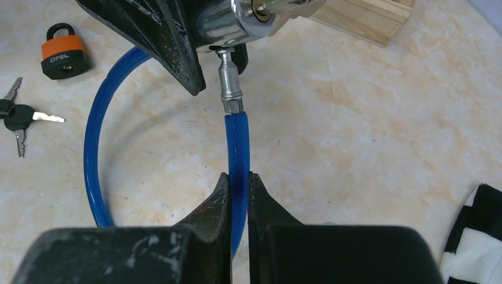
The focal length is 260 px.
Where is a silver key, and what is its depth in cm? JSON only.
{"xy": [19, 132], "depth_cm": 28.0}
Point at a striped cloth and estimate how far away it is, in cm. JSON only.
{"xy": [471, 261], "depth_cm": 24.8}
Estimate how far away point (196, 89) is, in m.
0.130
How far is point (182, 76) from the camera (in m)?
0.129
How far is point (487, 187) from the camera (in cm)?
27.2
